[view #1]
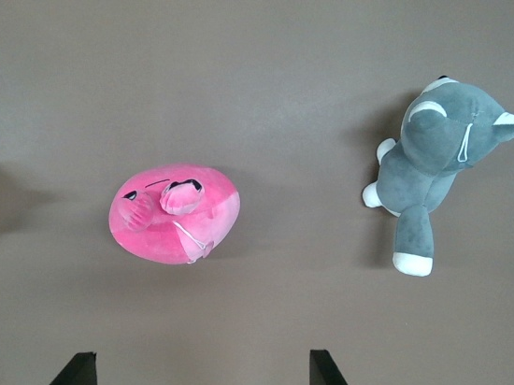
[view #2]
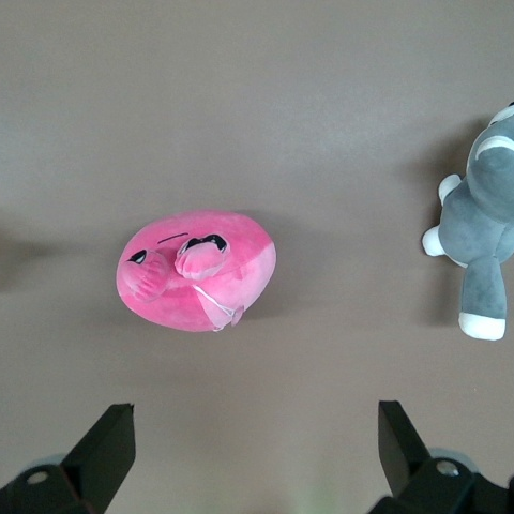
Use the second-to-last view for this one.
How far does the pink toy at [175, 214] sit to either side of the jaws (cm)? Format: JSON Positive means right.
{"right_cm": -4.8}
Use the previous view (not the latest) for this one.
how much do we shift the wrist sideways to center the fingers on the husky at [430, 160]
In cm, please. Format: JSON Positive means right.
{"right_cm": 27.7}
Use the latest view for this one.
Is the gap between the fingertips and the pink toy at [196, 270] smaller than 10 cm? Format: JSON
{"estimate": false}
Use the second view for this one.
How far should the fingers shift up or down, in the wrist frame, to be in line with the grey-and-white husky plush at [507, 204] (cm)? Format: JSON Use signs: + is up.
{"up_cm": 8.5}
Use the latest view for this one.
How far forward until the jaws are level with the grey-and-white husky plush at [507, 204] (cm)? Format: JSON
{"estimate_cm": 28.8}
